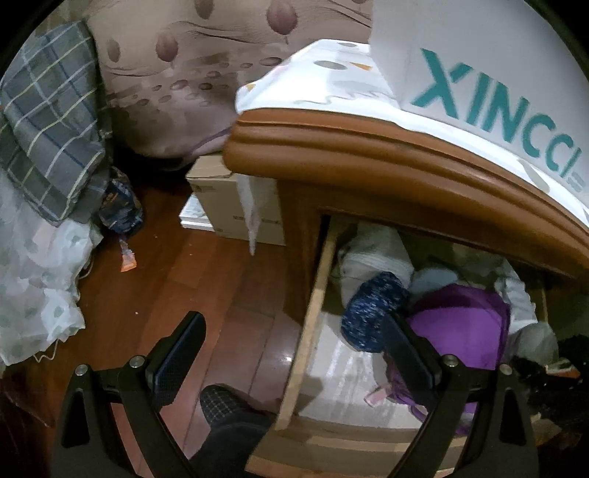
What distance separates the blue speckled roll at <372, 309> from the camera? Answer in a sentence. From where the picture was taken, the blue speckled roll at <372, 309> is about 0.206 metres away.
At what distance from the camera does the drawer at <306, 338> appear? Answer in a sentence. The drawer at <306, 338> has a depth from the camera of 0.196 metres.
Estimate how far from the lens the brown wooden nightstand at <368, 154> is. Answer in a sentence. From where the picture was taken, the brown wooden nightstand at <368, 154> is about 0.096 metres away.
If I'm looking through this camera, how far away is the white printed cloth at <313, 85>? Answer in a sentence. The depth at the white printed cloth at <313, 85> is 0.123 metres.
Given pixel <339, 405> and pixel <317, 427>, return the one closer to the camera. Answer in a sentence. Checking pixel <339, 405> against pixel <317, 427>, the one with less depth is pixel <317, 427>.
